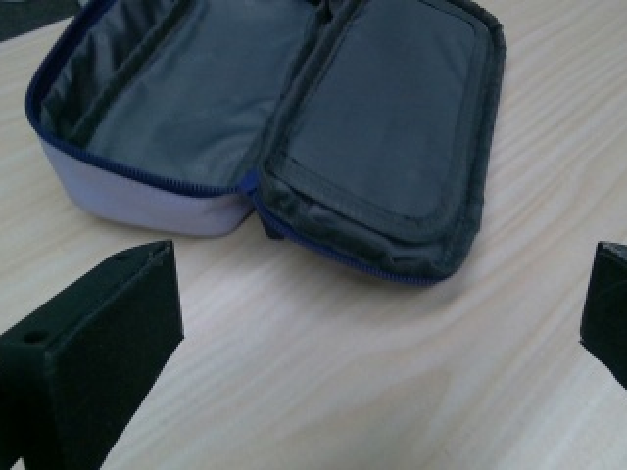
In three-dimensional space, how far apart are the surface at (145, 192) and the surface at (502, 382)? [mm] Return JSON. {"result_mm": 173}
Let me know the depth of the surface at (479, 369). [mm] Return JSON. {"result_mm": 174}
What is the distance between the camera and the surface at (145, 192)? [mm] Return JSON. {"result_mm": 192}
